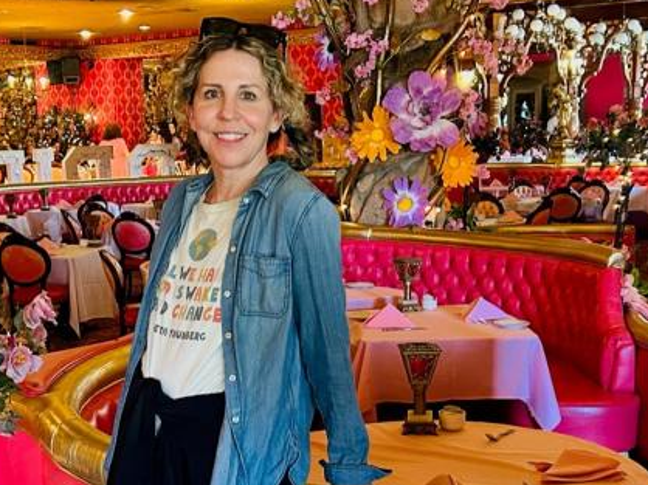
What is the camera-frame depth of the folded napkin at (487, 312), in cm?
467.2
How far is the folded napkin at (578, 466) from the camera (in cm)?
259.6
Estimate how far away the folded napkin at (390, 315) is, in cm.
450.4
